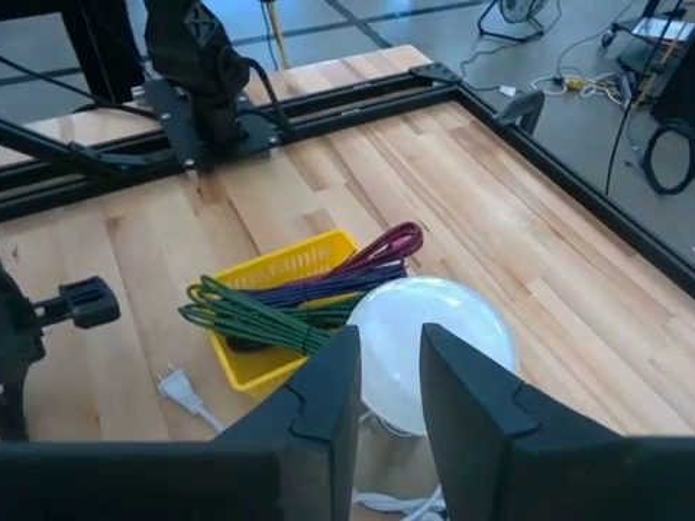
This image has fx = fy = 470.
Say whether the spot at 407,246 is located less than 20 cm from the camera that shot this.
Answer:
no
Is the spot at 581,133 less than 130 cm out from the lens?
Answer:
no
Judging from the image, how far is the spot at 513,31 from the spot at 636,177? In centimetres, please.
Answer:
147.1 cm
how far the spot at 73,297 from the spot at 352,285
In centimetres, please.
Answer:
21.3 cm
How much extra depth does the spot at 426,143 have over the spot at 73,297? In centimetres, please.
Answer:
30.5 cm
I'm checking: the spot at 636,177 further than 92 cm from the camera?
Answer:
yes
